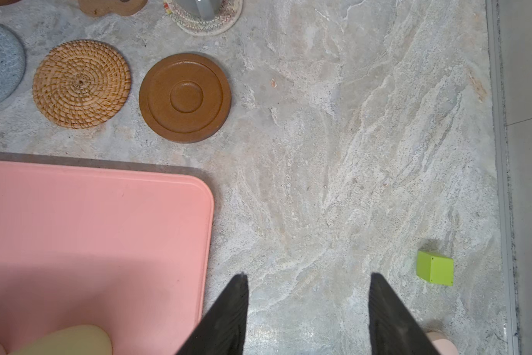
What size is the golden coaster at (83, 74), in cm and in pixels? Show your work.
True size ≈ 10.7 cm
Edge pixels: (81, 40), (81, 128)
Size in the image = 128 - 40 = 88 px
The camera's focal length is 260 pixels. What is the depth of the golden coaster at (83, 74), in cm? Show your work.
Depth = focal length * true size / size in the image = 260 * 10.7 / 88 = 31.6 cm
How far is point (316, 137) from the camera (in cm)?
35.3
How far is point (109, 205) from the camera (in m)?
0.30
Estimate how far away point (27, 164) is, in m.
0.29
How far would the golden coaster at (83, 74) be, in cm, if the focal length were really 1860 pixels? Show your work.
Depth = focal length * true size / size in the image = 1860 * 10.7 / 88 = 226.2 cm
